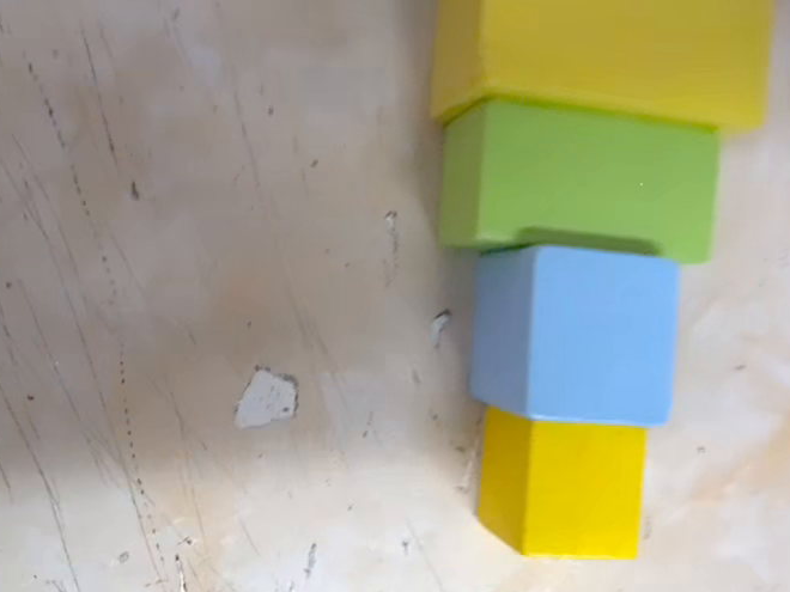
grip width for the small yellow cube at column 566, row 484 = 0.03m
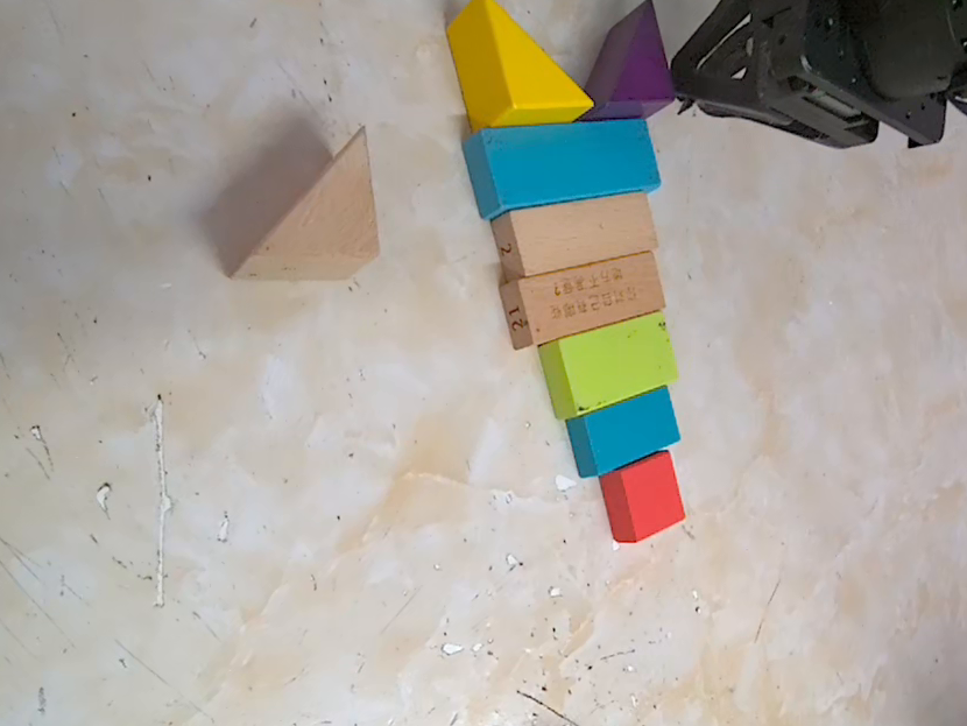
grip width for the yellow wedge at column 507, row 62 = 0.04m
